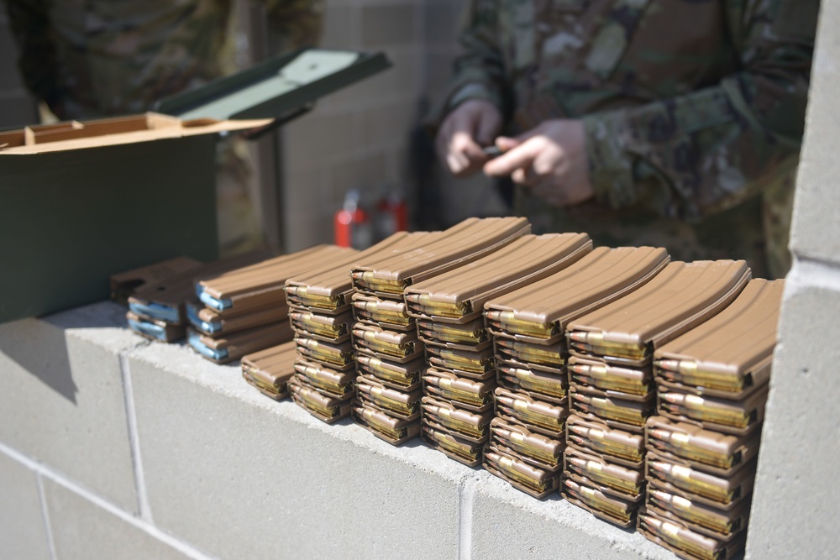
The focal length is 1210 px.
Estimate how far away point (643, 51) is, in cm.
140.0
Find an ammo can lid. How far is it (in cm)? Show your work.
Pixel: (276, 86)
Edges: (157, 111), (387, 59)
Span in the image = √((387 - 157)² + (111 - 59)²) = 236 px
True span ≈ 25.0 cm
Distance from the camera = focal length · true span / span in the image = 1210 · 25.0 / 236 = 128.2 cm
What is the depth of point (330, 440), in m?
1.033
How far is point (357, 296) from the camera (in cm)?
100.6
